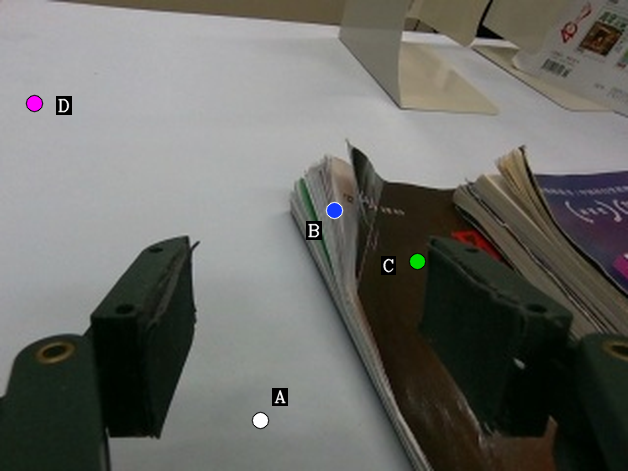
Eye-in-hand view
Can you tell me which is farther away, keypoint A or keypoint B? keypoint B
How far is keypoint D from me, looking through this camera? ~211 mm
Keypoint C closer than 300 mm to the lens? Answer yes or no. yes
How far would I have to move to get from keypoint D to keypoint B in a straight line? ~175 mm
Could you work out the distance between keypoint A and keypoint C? ~88 mm
